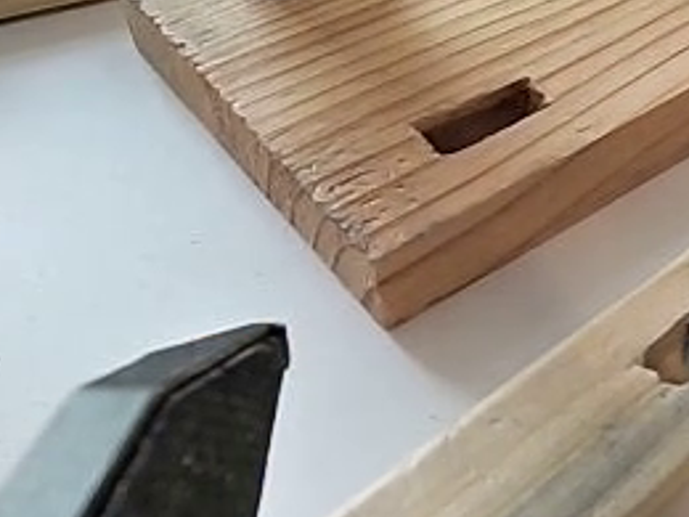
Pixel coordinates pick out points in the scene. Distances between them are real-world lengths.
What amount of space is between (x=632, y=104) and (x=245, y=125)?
0.093 meters

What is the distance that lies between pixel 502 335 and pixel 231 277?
0.066m

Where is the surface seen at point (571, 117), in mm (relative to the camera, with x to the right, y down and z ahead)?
(53, -34, 186)

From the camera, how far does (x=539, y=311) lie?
0.179m

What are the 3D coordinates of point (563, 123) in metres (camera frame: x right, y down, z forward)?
(0.051, -0.032, 0.185)

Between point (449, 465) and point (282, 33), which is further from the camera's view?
point (282, 33)

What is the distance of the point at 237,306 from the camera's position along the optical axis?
0.194 m

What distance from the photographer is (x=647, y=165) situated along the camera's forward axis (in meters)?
0.198

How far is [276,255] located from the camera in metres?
0.203

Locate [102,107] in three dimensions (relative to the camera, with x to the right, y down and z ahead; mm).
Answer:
(-66, -42, 251)

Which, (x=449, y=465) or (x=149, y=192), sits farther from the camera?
(x=149, y=192)

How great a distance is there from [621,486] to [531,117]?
3.79 inches

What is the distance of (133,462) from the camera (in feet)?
0.232

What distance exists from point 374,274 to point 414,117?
0.146 feet

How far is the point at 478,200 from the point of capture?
0.173 meters

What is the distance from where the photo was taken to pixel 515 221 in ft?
0.599

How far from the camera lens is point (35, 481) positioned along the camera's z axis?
0.231 feet

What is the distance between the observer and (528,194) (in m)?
0.179

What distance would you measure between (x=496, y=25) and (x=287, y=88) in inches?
2.28

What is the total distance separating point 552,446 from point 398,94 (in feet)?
0.341
